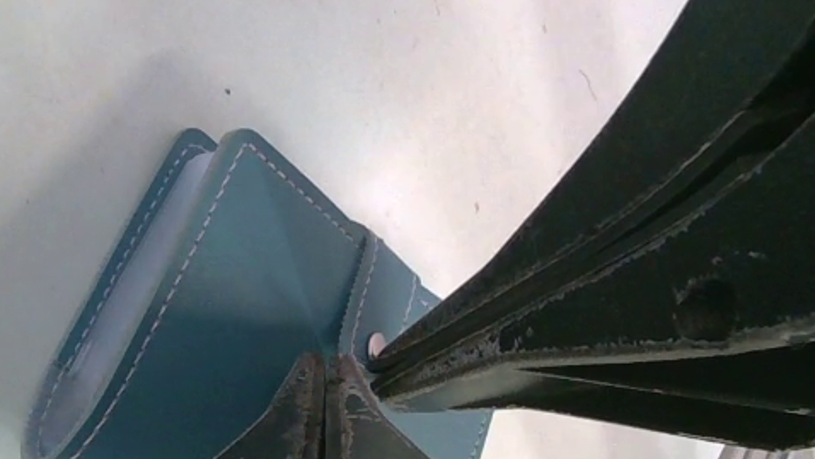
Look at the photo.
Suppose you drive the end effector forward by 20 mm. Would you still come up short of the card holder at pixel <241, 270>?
No

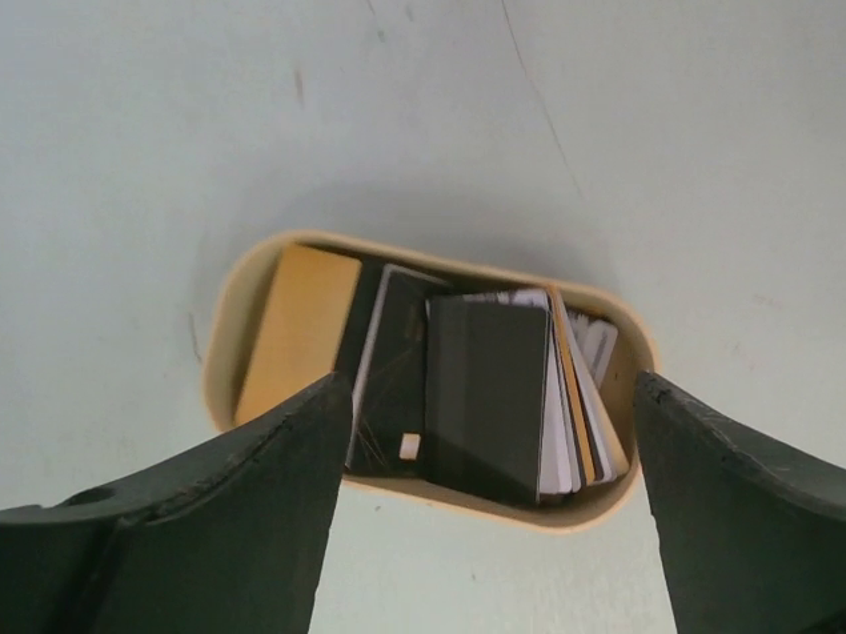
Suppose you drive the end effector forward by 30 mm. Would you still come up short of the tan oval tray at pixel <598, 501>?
No

